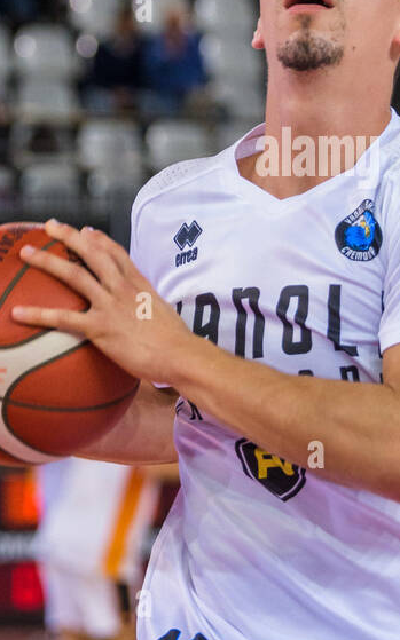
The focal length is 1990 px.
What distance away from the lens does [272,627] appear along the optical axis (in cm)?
290

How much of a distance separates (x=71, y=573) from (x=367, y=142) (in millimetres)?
5447

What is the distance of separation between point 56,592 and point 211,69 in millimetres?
6075

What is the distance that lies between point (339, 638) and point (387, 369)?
0.41 m

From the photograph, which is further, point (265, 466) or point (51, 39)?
point (51, 39)

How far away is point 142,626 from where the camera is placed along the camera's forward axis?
10.2 feet

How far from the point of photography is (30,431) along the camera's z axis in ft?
9.79

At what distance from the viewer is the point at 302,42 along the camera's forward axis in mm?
2980

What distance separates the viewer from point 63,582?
830 cm

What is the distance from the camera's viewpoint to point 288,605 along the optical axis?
114 inches

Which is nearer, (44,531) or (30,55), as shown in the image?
(44,531)

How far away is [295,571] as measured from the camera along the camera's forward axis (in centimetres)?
290

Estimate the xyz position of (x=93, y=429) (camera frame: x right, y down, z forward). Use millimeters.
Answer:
(-161, 166, 3050)

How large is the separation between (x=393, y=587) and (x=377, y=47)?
82 cm

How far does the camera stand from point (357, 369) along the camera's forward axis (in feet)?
9.55

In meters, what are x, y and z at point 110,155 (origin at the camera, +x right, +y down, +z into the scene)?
(-0.53, -0.98, 11.89)

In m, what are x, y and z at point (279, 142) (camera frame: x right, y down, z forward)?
(0.12, -0.28, 3.08)

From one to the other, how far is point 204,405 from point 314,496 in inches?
11.1

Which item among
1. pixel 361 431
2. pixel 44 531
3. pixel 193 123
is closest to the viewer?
pixel 361 431

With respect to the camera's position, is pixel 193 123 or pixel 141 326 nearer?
pixel 141 326

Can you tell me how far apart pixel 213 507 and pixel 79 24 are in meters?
10.8

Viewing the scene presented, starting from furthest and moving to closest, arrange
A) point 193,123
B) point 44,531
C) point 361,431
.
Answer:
point 193,123 → point 44,531 → point 361,431

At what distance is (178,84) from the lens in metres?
12.5
